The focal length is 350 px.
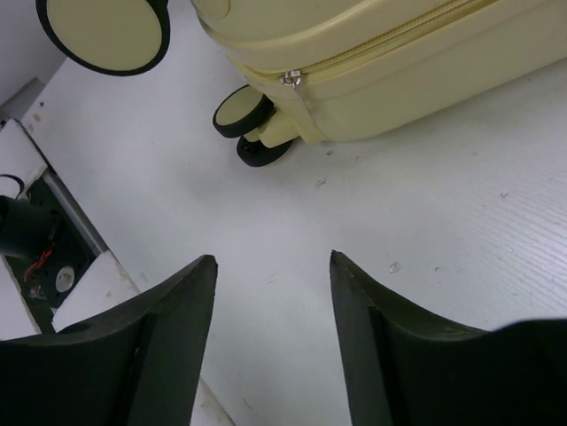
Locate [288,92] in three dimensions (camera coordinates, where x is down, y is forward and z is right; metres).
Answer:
(-0.066, 0.189, 0.002)

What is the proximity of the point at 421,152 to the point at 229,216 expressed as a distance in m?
0.168

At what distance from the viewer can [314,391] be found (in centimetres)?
23.5

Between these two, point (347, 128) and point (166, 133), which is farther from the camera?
point (166, 133)

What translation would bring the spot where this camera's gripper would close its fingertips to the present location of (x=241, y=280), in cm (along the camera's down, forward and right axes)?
(3.4, 14.0, -3.1)

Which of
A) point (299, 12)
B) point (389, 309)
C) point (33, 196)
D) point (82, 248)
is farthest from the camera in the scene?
point (33, 196)

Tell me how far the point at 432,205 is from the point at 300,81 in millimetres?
129

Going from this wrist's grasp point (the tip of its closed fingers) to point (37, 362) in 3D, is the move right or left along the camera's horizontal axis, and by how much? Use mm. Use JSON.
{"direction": "left", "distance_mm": 28}

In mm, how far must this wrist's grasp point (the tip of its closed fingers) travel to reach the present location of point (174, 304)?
60

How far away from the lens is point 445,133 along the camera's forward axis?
25.3 centimetres

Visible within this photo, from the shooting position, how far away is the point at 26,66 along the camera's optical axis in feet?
1.939

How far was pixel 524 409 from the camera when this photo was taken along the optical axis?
3.4cm

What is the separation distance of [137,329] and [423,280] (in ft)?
0.646

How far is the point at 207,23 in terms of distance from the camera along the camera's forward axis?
166 mm

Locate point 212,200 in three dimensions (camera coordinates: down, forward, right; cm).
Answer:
(-1.5, 33.2, -6.9)

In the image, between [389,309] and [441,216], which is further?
[441,216]

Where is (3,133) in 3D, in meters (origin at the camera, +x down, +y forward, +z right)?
(-0.137, 0.580, -0.473)

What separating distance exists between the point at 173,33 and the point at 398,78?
381 mm

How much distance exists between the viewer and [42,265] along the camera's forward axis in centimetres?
40.9

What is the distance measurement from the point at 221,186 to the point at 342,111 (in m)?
0.161

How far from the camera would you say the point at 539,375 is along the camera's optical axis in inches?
1.27

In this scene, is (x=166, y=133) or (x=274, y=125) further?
(x=166, y=133)

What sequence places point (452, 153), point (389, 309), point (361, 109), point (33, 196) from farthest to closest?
point (33, 196) > point (452, 153) > point (361, 109) > point (389, 309)

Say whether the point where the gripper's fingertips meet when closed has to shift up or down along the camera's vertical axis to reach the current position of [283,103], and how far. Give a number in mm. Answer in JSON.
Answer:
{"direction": "up", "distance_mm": 87}

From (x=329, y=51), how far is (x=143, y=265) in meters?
0.274

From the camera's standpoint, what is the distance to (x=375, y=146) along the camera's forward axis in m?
0.275

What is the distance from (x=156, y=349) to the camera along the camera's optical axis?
0.082 m
